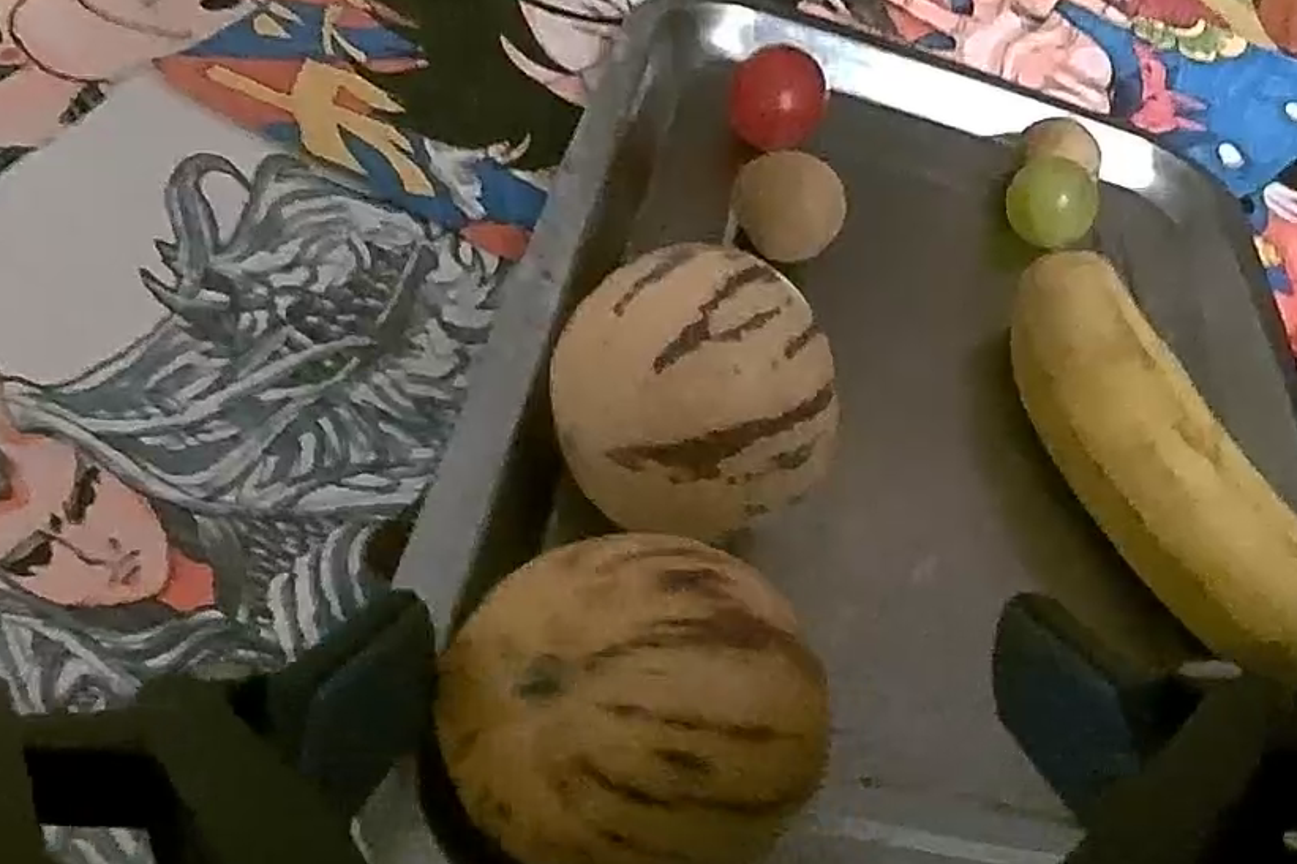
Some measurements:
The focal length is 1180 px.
Q1. Which is larger in real life: the striped melon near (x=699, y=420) or the small tan round fruit near (x=785, y=199)?
A1. The striped melon.

Q2. quick one: does the tray near (x=943, y=506) move right or left to get to the striped melon?
A2. Left.

Q3. The small tan round fruit near (x=785, y=199) needs to end up where the tray near (x=943, y=506) is; how far left/right, up/down and forward/back should it go by the camera's axes? A rough figure will do.
A3. Right by 1 inch; down by 3 inches; back by 1 inch.

Q4. When the small tan round fruit near (x=785, y=199) is the comparison point, does the striped melon sit closer to the camera or farther from it?
A4. Closer.

Q5. is the red cherry tomato near (x=778, y=92) closer to the camera than the striped melon or farther? one word please
A5. Farther.

Q6. Considering only the image's vertical axis, to reach the small tan round fruit near (x=785, y=199), which way does the striped melon need to move?
A6. Up.

Q7. Image-space vertical direction needed to move the striped melon onto the red cherry tomato near (x=778, y=92): up or down?
A7. Up.

